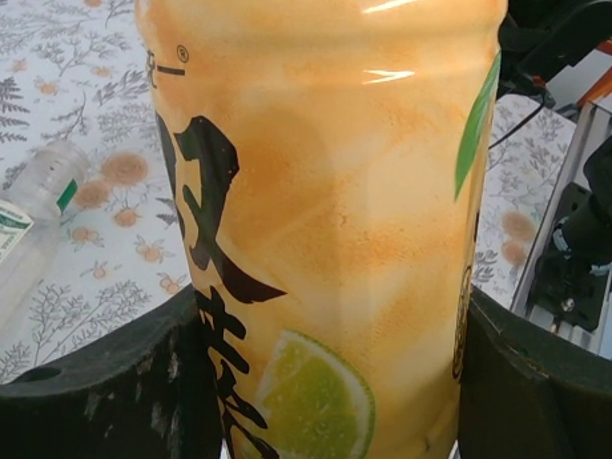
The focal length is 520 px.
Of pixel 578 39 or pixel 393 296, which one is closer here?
pixel 393 296

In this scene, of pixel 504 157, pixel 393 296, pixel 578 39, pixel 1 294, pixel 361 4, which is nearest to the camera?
pixel 361 4

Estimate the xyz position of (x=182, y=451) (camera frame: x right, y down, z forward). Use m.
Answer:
(-0.022, 0.039, 0.095)

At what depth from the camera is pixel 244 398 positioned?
97mm

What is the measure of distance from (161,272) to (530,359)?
38.5 centimetres

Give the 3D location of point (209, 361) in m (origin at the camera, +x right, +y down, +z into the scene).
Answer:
(-0.020, 0.027, 0.108)

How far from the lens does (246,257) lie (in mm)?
80

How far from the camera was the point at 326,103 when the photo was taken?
6.6 cm

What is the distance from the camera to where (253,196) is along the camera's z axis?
0.245 ft

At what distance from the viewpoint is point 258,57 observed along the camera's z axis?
6.5 centimetres

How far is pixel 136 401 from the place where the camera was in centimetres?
7.6

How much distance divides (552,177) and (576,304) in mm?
187

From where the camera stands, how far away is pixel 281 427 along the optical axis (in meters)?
0.095

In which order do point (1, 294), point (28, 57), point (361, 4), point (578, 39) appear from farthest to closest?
point (28, 57)
point (1, 294)
point (578, 39)
point (361, 4)

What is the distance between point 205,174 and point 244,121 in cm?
1.2

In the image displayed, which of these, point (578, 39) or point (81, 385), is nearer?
point (81, 385)

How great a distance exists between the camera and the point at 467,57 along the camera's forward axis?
0.070 metres

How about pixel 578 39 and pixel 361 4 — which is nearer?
pixel 361 4

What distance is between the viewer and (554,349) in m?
0.087

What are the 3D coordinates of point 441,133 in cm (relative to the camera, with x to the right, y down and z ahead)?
(1.9, -1.4, 7.2)

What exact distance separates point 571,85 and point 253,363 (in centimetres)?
81.1

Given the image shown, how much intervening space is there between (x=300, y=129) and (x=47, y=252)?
0.412 metres
